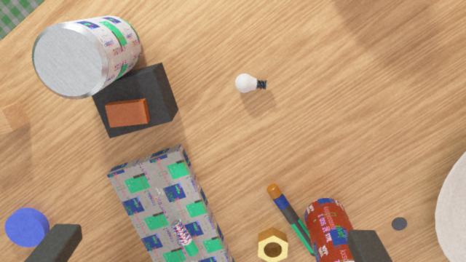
[INFO] left or right from the jaws to the box @ [137, 89]: Left.
[INFO] tool tip to the box @ [137, 89] along axis: 264 millimeters.
[INFO] Hand cam up/down from the tool axis for the can @ [84, 55]: Up.
[INFO] the battery left/right from fingers: 59 millimeters left.
[INFO] forward end effector travel left to the marker: 297 millimeters.
[INFO] fingertips to the block @ [127, 113]: 275 millimeters.
[INFO] pixel [36, 159] along-axis offset from fingertips: 313 millimeters.
